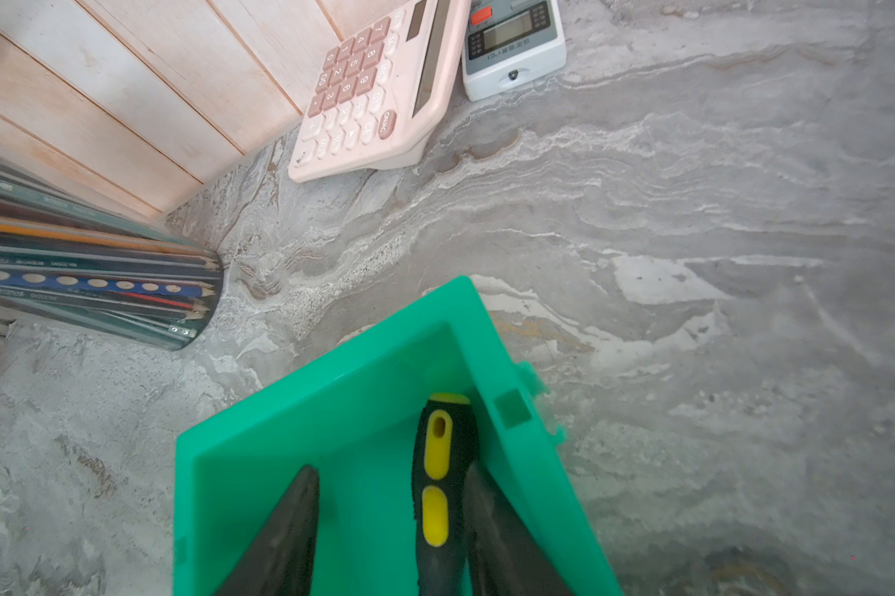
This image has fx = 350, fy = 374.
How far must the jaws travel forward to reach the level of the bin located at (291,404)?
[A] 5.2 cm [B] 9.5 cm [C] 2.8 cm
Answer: C
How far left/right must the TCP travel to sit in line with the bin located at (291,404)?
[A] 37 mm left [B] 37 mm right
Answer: A
